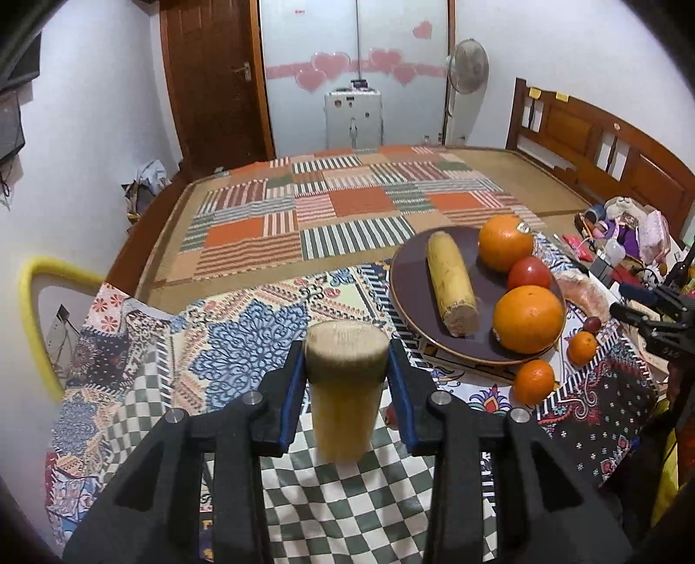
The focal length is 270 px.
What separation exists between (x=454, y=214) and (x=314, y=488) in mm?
772

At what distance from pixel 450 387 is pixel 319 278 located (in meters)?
0.180

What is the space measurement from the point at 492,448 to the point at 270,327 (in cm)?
22.6

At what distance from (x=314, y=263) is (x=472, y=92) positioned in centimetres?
187.3

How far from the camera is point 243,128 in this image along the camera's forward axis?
83.26 inches

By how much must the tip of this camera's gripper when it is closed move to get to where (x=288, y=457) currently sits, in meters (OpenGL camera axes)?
(-0.043, -0.095, -0.029)

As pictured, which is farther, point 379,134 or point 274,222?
point 379,134

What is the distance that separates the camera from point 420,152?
3.881ft

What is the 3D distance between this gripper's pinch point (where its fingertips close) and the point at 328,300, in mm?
146

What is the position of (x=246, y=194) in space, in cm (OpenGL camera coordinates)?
(-36.9, 31.0, -89.0)

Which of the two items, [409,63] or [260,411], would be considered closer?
[260,411]

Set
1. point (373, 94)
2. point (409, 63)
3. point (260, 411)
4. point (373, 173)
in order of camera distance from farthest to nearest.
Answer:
1. point (409, 63)
2. point (373, 94)
3. point (373, 173)
4. point (260, 411)

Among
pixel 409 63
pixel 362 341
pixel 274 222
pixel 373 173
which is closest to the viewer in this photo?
pixel 362 341

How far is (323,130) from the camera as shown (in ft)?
5.991

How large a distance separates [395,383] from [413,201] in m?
0.782

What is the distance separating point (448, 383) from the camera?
0.647 feet

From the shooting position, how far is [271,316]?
262 mm

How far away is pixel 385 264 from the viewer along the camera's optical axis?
0.310 meters

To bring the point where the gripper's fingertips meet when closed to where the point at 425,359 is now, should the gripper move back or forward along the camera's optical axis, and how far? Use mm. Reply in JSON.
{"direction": "forward", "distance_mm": 87}

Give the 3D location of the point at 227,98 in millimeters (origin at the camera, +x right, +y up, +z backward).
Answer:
(-1116, 1683, -1866)

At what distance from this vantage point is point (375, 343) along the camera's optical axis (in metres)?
0.107

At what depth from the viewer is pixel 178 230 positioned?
0.758 meters

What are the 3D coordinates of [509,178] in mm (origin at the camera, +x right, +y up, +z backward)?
(738, 465, -995)

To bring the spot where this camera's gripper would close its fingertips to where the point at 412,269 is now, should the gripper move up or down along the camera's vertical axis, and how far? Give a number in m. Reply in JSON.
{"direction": "up", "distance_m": 0.046}

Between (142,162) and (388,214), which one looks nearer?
(388,214)

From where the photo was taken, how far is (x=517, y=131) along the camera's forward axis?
1.258 meters

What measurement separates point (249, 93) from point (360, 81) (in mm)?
1160
